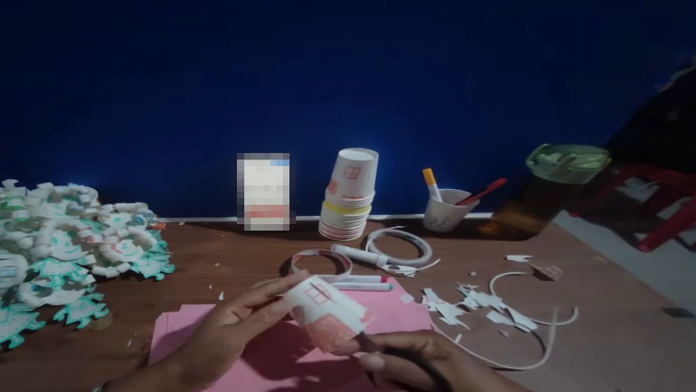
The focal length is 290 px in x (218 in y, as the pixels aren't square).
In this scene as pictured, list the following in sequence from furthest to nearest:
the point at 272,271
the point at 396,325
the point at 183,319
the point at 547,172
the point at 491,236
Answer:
the point at 491,236 → the point at 547,172 → the point at 272,271 → the point at 396,325 → the point at 183,319

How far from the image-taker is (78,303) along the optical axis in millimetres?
271

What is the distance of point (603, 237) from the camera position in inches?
72.05

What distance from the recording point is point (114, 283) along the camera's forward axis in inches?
12.53

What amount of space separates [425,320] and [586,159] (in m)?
0.33

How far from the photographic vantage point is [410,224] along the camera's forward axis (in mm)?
550

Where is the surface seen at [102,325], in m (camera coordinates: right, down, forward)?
(-0.275, 0.193, 0.258)

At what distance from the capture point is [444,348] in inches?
9.38

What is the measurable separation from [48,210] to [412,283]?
1.627 feet

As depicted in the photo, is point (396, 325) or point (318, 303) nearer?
point (318, 303)

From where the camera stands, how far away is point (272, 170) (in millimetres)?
436

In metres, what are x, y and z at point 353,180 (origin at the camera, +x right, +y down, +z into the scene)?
(0.004, -0.027, 0.406)

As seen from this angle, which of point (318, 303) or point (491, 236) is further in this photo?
point (491, 236)

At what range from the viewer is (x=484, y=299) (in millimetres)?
396

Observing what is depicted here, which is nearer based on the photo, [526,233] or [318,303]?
[318,303]

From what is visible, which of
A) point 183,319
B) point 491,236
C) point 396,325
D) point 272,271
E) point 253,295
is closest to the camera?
point 253,295

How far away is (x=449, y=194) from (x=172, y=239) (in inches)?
18.60

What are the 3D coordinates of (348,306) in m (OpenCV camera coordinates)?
(0.002, 0.131, 0.256)

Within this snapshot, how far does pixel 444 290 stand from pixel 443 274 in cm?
3.7

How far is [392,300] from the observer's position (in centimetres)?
36.9

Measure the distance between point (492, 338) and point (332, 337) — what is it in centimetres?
20.9

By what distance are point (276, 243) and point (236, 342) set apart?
0.24m

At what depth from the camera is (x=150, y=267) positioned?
0.34m
